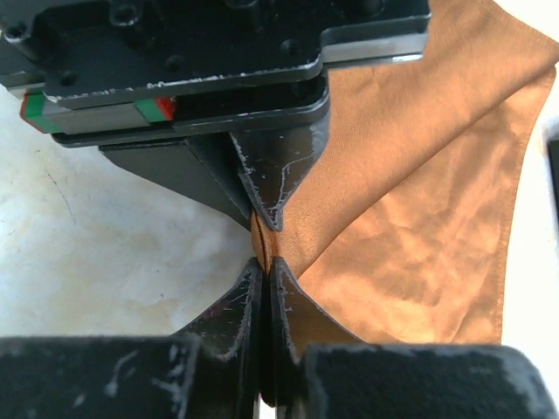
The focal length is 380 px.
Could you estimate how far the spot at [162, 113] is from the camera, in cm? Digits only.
7.4
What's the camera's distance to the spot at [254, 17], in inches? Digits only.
2.5
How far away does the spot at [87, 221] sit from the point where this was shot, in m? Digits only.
0.132
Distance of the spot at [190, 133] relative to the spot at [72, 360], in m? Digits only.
0.055
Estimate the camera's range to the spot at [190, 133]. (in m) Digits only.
0.078
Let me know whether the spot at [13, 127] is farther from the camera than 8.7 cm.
yes
